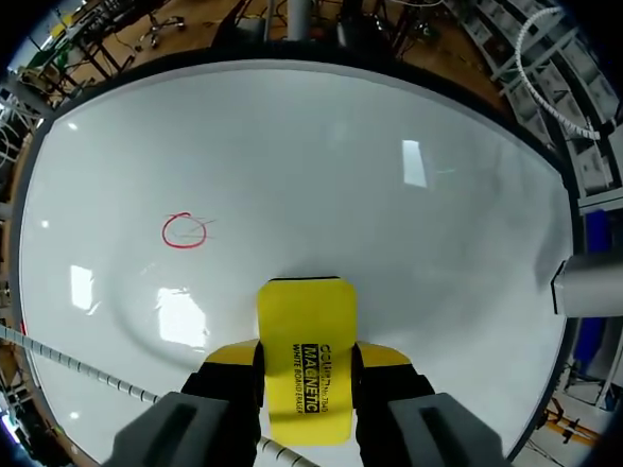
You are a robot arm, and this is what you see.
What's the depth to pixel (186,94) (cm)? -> 14.7
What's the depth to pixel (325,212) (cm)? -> 14.1
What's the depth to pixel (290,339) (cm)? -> 9.1
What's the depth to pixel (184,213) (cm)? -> 13.4
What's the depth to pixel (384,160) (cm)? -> 14.8
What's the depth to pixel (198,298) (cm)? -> 12.8
